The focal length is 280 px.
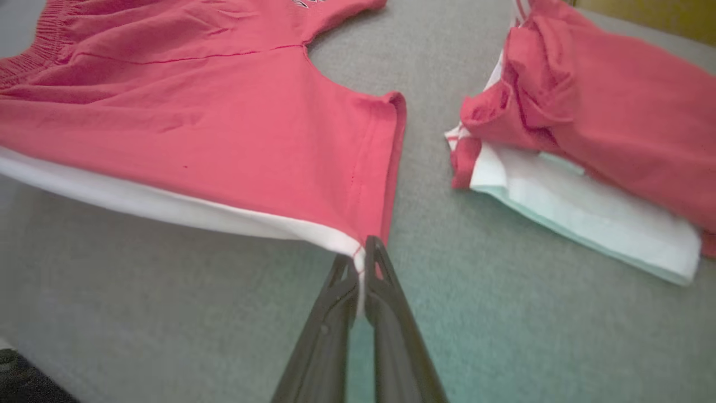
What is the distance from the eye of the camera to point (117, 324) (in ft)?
0.540

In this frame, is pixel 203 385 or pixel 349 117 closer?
pixel 203 385

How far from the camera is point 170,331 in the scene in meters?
0.160

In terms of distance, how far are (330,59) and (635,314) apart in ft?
0.908

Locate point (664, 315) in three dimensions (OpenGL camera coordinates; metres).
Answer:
(0.172, -0.052, -0.147)

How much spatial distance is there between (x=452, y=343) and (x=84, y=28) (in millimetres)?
374

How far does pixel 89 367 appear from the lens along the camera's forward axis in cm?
16.0

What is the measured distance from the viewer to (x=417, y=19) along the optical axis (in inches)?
10.50

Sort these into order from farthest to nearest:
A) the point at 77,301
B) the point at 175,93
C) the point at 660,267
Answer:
1. the point at 175,93
2. the point at 77,301
3. the point at 660,267

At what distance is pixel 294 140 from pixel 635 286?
219mm

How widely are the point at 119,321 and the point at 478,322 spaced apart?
214 millimetres

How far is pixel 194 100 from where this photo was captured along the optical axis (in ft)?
0.641

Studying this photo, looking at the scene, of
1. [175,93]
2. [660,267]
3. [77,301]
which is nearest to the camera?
[660,267]

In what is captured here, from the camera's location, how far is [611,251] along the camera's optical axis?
153mm

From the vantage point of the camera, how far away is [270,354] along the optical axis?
152mm

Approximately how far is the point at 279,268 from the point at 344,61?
7.21 inches

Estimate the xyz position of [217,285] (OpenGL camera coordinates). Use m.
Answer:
(-0.085, -0.037, -0.165)

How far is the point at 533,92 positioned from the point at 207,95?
0.212m

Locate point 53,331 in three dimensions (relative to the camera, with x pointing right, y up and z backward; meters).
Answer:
(-0.199, -0.070, -0.169)

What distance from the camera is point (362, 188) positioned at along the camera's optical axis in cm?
16.5

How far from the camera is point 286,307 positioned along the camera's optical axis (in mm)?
158

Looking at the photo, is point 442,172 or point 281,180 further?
point 442,172
